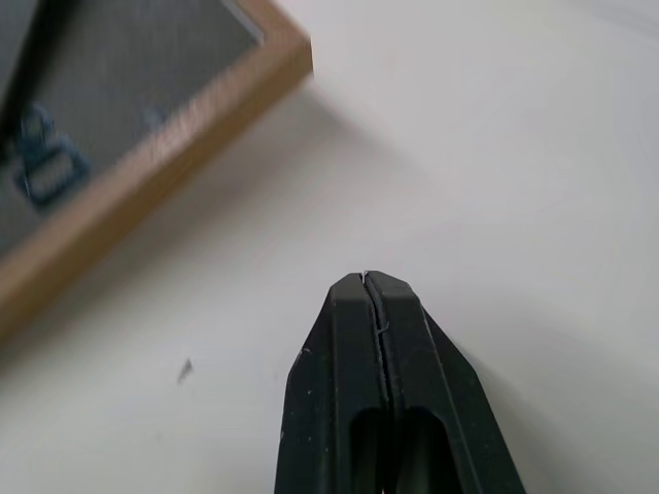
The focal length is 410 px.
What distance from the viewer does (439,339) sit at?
70 mm

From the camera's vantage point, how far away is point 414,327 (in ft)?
0.223

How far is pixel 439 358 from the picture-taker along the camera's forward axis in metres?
0.065

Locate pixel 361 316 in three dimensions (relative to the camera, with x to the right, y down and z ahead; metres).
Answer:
(0.007, 0.012, 0.071)

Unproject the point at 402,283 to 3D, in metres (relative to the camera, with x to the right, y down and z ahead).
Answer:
(0.016, 0.008, 0.083)

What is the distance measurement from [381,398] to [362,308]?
0.018 m

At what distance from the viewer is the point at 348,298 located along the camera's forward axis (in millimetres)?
75

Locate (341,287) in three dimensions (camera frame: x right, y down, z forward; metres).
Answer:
(0.003, 0.008, 0.082)

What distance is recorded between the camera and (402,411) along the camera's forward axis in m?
0.057

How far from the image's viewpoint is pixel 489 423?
0.058 meters

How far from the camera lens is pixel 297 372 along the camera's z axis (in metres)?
0.066

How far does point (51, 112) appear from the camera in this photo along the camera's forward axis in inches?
4.64

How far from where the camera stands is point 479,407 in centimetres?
6.0
